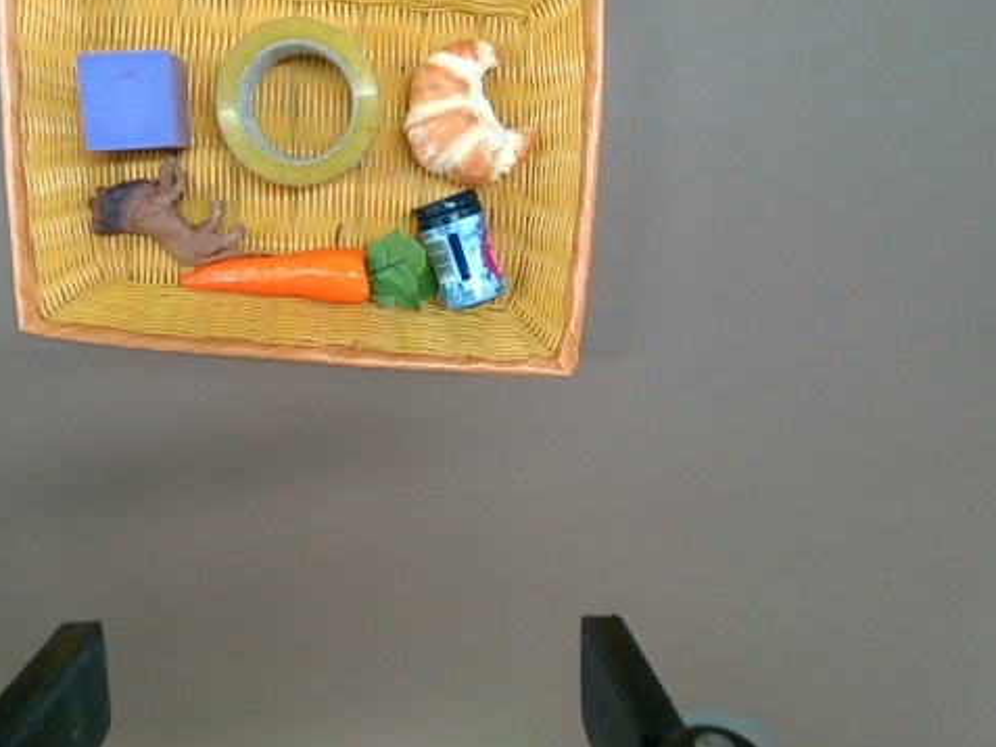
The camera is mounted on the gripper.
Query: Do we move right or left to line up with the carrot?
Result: left
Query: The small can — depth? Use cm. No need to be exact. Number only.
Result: 56
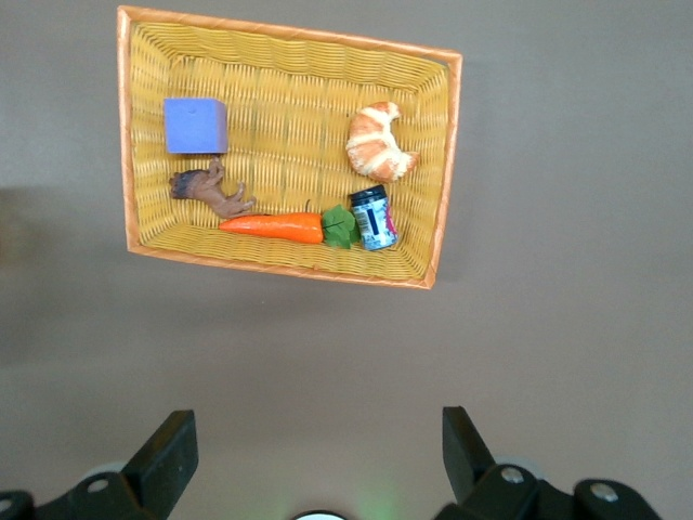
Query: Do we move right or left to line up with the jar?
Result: right
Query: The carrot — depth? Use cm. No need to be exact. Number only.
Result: 55
